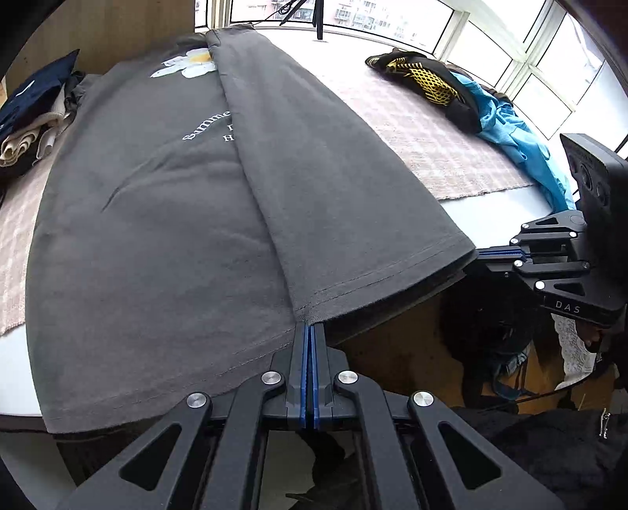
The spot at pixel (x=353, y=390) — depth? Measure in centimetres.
6.9

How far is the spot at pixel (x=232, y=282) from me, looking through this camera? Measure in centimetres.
13.5

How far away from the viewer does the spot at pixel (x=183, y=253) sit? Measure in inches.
5.4

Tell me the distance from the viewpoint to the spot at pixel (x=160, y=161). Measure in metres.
0.161

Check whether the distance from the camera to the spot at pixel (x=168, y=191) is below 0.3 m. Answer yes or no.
Yes.

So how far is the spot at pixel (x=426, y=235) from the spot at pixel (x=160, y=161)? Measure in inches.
8.6

